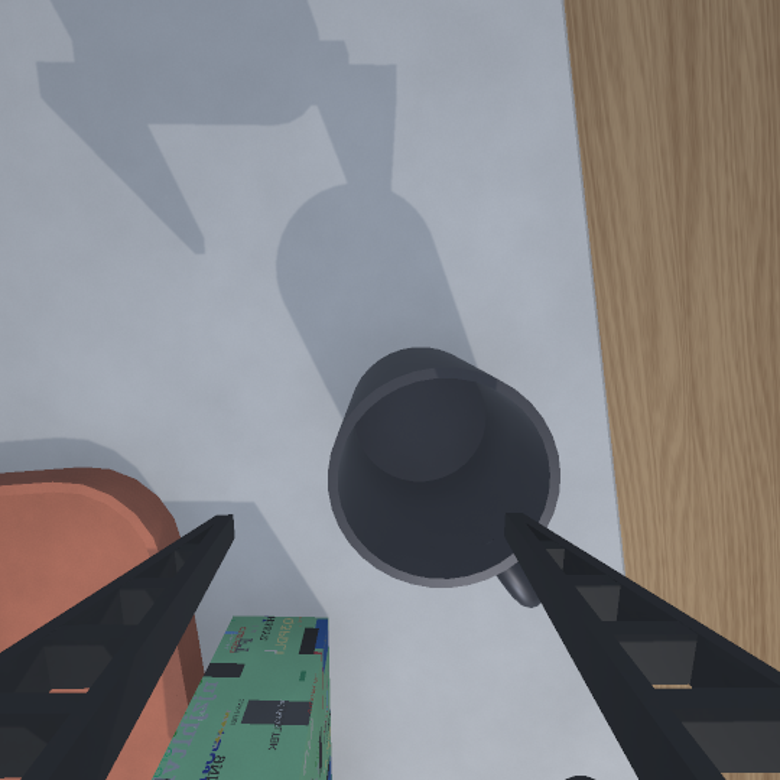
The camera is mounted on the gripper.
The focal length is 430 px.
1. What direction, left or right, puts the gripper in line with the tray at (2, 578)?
left
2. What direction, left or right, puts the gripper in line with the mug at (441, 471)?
right
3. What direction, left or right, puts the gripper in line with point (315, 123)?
left
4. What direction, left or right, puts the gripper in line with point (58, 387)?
left
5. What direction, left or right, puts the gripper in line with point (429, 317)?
right
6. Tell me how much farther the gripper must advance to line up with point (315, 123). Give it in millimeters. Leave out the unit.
104
